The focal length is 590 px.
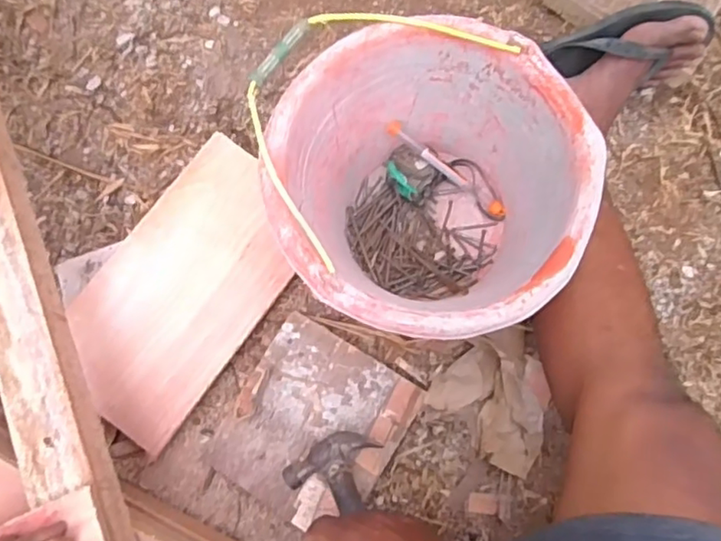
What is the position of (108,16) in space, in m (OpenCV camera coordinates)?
(-0.348, -0.350, 0.813)

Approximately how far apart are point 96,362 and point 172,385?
3.52 inches

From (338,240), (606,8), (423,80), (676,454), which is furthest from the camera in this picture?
(606,8)

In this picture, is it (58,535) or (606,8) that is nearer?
(58,535)

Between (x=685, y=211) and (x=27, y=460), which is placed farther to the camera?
(x=685, y=211)

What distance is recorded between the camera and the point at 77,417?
50.6 centimetres

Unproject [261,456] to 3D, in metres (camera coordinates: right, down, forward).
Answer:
(-0.109, 0.204, 0.648)

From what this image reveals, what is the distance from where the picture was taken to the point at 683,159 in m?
0.746

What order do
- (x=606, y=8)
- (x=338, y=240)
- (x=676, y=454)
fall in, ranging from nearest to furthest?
(x=676, y=454), (x=338, y=240), (x=606, y=8)

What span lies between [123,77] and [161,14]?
11.1cm

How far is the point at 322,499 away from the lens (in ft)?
2.109

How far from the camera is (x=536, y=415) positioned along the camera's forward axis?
65.8 centimetres

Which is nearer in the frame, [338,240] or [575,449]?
[575,449]

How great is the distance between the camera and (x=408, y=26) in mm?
557

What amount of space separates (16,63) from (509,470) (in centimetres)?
81.3

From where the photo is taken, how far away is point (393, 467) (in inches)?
25.90

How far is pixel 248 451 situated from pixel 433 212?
34.9cm

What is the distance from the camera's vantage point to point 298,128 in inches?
22.13

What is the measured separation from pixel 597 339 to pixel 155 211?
503 millimetres

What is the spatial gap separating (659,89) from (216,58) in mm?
591

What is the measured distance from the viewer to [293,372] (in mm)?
665

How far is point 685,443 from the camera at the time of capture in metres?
0.454

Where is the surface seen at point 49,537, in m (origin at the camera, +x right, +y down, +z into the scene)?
(-0.237, 0.203, 0.447)
